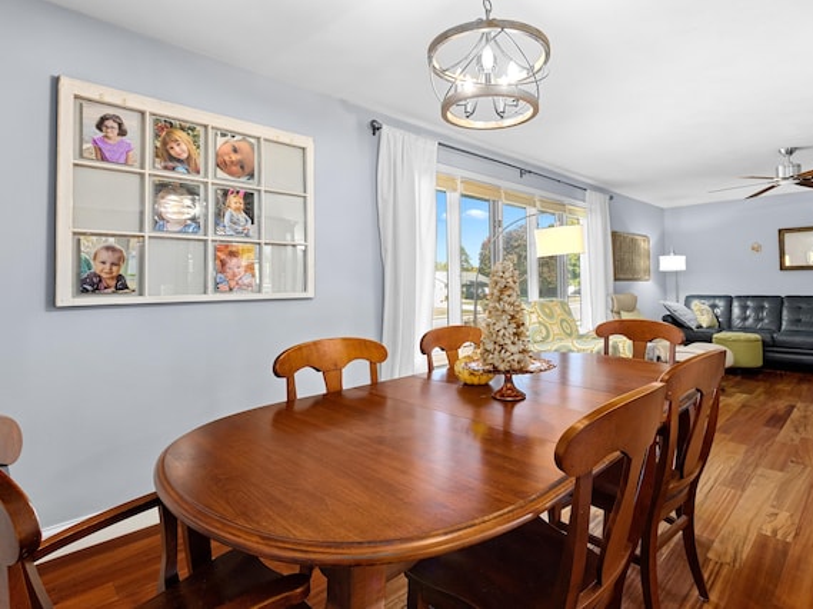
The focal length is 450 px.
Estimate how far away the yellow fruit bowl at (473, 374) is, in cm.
174.4
